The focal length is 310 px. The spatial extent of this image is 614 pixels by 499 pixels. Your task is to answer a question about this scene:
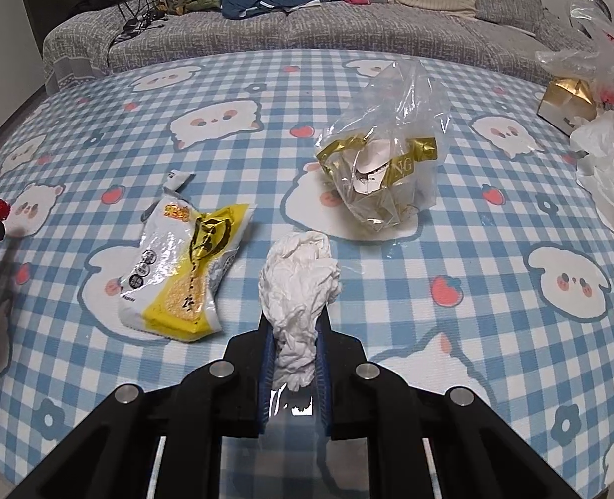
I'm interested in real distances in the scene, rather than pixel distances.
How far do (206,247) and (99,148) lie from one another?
0.773 ft

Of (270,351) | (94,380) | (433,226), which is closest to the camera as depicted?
(270,351)

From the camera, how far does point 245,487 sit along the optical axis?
12.1 cm

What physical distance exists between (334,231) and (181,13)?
4.076 ft

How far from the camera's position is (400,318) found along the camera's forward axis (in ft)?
0.58

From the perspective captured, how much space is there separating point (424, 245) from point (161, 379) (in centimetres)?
19.2

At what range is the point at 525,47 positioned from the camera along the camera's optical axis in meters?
0.78

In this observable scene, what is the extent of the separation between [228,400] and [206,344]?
0.11 m

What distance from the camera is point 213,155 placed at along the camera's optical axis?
0.26m

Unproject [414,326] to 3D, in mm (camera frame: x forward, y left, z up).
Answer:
(173, -64, -46)

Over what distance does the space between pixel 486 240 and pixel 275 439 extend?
0.20 meters

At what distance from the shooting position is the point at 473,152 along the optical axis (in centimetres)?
26.9

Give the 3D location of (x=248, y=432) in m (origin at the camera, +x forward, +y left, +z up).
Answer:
(0.062, 0.013, -0.043)

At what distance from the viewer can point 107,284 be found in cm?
18.7

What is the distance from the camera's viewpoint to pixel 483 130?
0.967 feet

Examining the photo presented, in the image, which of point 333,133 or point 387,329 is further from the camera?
point 333,133

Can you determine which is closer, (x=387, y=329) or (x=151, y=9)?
(x=387, y=329)

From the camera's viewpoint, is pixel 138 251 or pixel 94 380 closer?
pixel 94 380

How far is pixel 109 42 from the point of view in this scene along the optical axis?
716mm

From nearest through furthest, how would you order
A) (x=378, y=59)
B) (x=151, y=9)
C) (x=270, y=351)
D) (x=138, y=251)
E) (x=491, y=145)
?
(x=270, y=351)
(x=138, y=251)
(x=491, y=145)
(x=378, y=59)
(x=151, y=9)

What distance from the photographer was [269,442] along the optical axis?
0.14 metres

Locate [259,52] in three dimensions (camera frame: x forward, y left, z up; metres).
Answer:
(0.418, 0.075, 0.318)

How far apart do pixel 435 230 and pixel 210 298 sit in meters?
0.16
